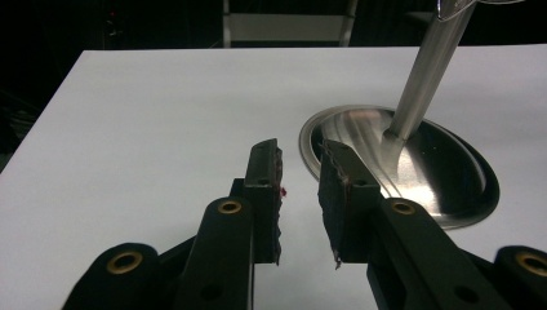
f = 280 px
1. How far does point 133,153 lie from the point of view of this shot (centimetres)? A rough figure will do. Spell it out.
Twenty centimetres
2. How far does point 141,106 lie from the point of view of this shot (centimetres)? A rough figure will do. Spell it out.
Twenty-five centimetres
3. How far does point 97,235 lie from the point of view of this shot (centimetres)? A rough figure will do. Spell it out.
Fourteen centimetres
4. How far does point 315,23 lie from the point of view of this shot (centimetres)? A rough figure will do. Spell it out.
One hundred sixty-one centimetres
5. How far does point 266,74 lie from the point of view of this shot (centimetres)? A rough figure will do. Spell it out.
Thirty-three centimetres
